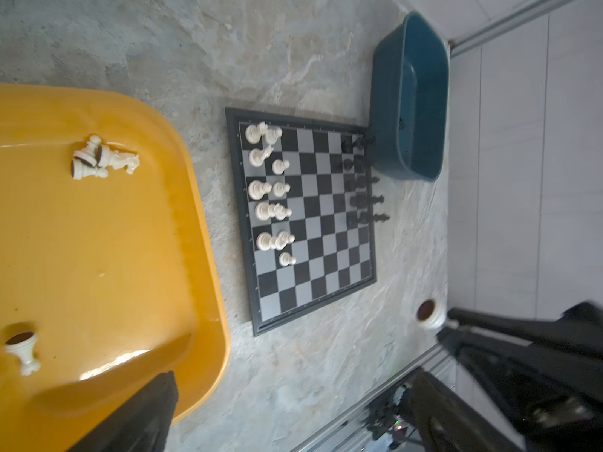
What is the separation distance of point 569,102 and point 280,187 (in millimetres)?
673

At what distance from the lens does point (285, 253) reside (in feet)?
1.049

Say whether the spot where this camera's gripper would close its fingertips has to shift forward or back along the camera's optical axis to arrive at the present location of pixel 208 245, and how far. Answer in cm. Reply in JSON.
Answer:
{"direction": "forward", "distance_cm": 12.8}

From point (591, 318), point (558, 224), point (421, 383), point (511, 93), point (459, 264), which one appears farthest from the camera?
point (459, 264)

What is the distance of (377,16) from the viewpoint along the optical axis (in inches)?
18.92

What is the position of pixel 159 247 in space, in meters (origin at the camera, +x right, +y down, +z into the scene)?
(-0.143, 0.021, 0.250)

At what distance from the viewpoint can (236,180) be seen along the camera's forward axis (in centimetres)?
28.5

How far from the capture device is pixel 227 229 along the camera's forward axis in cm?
29.8

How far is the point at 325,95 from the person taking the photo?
40.1 cm

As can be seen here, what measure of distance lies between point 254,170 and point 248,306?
157 millimetres

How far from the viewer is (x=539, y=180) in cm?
60.3

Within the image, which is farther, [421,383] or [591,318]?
[591,318]

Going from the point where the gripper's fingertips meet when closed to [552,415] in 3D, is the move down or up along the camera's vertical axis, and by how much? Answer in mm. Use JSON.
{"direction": "down", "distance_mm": 45}

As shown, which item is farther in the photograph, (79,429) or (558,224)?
(558,224)

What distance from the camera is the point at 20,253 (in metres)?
0.189

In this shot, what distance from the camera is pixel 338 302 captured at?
423mm

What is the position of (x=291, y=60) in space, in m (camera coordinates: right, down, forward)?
(-0.014, -0.213, 0.361)

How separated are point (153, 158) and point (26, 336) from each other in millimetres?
169

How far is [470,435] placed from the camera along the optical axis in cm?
6.3

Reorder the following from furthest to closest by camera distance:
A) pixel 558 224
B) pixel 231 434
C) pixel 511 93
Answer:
pixel 511 93 → pixel 558 224 → pixel 231 434

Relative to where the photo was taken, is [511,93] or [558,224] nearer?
[558,224]

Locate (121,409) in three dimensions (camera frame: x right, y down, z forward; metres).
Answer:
(-0.051, 0.049, 0.068)

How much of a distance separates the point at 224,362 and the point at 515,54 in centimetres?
85.4

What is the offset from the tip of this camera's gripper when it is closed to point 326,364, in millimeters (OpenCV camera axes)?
(45, 158, 315)

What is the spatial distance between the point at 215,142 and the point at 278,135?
7.3cm

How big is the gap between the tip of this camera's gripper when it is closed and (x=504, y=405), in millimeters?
155

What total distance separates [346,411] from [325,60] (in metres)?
0.550
